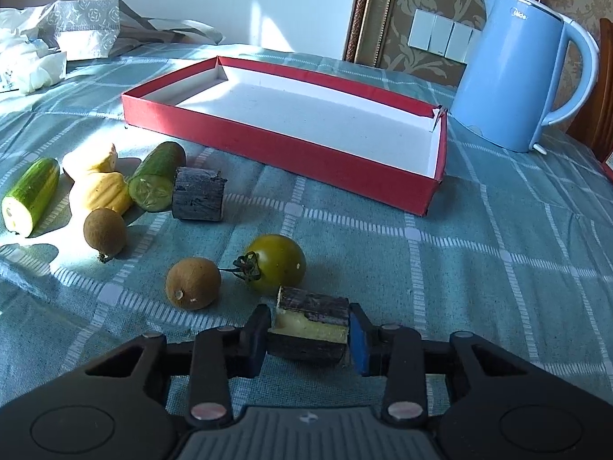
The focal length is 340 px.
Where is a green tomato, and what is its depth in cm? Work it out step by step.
Location: (274, 260)
Endpoints: (253, 288), (293, 241)
Span in the image = √((293 - 253)² + (288 - 241)²) = 62 px
Real span ≈ 3.3 cm
Depth = focal length · real span / span in the image = 340 · 3.3 / 62 = 18.1 cm
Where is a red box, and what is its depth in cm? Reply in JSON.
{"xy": [376, 143], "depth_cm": 33.6}
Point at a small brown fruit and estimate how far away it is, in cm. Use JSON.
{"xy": [105, 228], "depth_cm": 17.7}
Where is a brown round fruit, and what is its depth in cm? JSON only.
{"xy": [192, 278], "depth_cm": 15.8}
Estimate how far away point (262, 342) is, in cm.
10.7
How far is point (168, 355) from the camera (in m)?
0.082
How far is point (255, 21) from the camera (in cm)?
70.3
